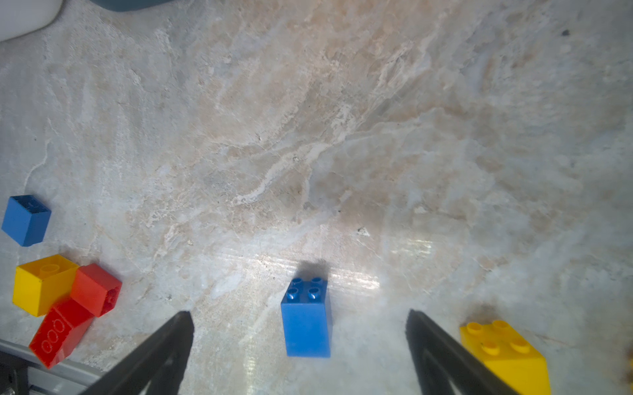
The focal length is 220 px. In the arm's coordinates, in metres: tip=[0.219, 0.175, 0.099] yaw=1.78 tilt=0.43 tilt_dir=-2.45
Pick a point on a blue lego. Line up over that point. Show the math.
Blue lego: pixel (306, 313)
Going straight down, the gripper lands at: (321, 254)
Gap right in the picture ≈ -0.006 m
Gap up in the picture ≈ -0.030 m
Picture right, in the arm's axes = (cos(yaw), sin(yaw)) = (cos(1.78), sin(1.78)) = (-0.208, 0.978)
Picture up, in the arm's axes = (-sin(yaw), cos(yaw)) = (-0.978, -0.208)
Move = gap right · picture right + gap up · picture up = -0.006 · (-0.208, 0.978) + (-0.030) · (-0.978, -0.208) = (0.031, 0.000) m
New position = tip + move = (0.219, 0.175) + (0.031, 0.000) = (0.250, 0.175) m
Length of the move = √(0.031² + 0.000²) = 0.031 m
Already lined up (within 0.02 m)? 0.031 ≥ 0.02, so no
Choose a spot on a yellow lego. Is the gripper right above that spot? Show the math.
Yellow lego: pixel (497, 346)
Going straight down, the gripper lands at: (321, 254)
Gap right in the picture ≈ 0.114 m
Gap up in the picture ≈ -0.041 m
Picture right, in the arm's axes = (cos(yaw), sin(yaw)) = (cos(1.78), sin(1.78)) = (-0.208, 0.978)
Picture up, in the arm's axes = (-sin(yaw), cos(yaw)) = (-0.978, -0.208)
Move = gap right · picture right + gap up · picture up = 0.114 · (-0.208, 0.978) + (-0.041) · (-0.978, -0.208) = (0.016, 0.120) m
New position = tip + move = (0.219, 0.175) + (0.016, 0.120) = (0.235, 0.295) m
Length of the move = √(0.016² + 0.120²) = 0.121 m
Lined up (within 0.02 m)? 0.121 ≥ 0.02, so no
